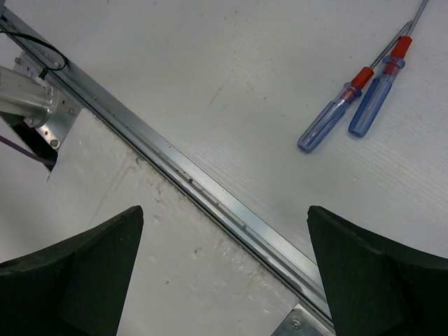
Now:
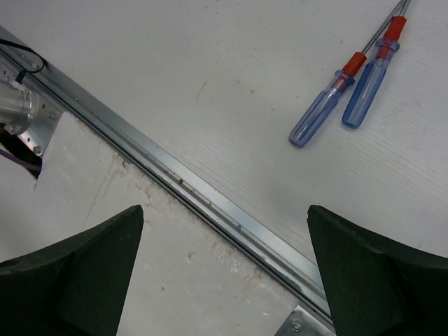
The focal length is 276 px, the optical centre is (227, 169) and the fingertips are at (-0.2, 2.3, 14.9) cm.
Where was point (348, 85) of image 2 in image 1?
[356, 96]
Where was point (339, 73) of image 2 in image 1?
[348, 85]
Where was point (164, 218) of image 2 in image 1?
[172, 214]
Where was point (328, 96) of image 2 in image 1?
[336, 106]
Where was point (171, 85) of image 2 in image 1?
[188, 88]
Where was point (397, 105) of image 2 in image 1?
[400, 118]
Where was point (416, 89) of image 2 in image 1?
[418, 104]
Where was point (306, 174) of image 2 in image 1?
[312, 178]
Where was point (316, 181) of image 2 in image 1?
[321, 186]
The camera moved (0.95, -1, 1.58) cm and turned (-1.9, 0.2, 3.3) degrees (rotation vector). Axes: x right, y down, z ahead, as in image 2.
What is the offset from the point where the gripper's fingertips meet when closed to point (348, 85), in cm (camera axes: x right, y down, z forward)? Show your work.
In image 1: (356, 96)
Lens distortion: small
Corrected for the turn = (356, 96) rotated by (1.9, -0.2, -3.3) degrees = (351, 79)
Parallax in y = 79 - 85 = -6 px, too small to triangulate
Depth by eye ≈ 25.5 cm
Right of the camera ≈ 11.3 cm
Down from the camera ≈ -7.9 cm
From the fingertips = (right, down, depth) - fingertips = (11.3, -7.9, 25.5) - (-0.2, 2.3, 14.9) = (11.5, -10.2, 10.6) cm
Would closing now pinch that exact spot? no
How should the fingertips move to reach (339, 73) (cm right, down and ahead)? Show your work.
In image 1: (348, 85)
Lens distortion: small
Corrected for the turn = (348, 85) rotated by (1.9, -0.2, -3.3) degrees = (343, 68)
Parallax in y = 68 - 73 = -5 px, too small to triangulate
Depth by eye ≈ 25.4 cm
Right of the camera ≈ 10.4 cm
Down from the camera ≈ -9.0 cm
From the fingertips = (right, down, depth) - fingertips = (10.4, -9.0, 25.4) - (-0.2, 2.3, 14.9) = (10.6, -11.3, 10.5) cm
Would closing now pinch that exact spot? no
